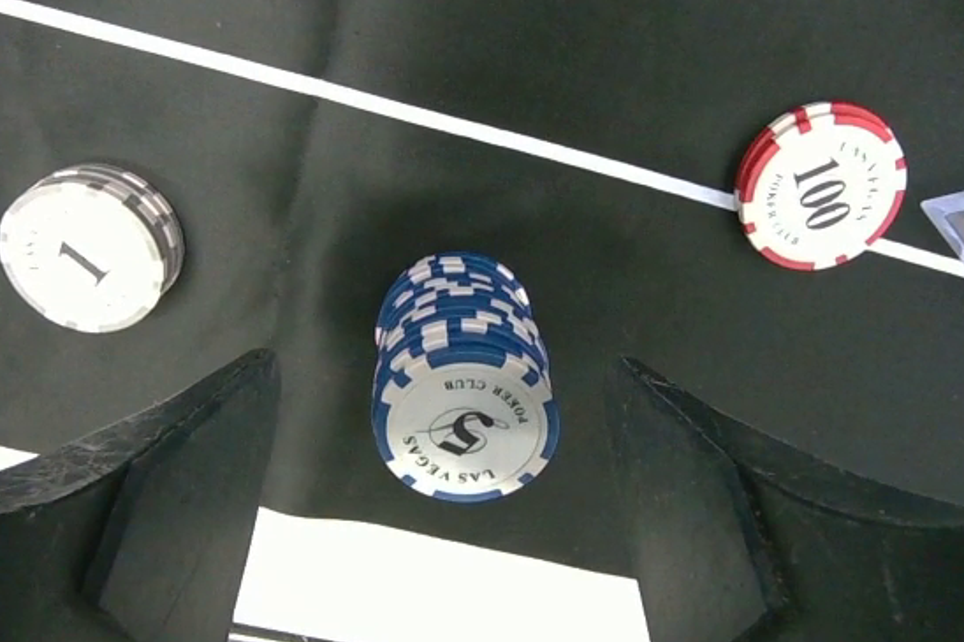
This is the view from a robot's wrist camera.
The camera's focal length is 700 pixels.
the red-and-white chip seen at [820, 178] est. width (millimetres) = 40
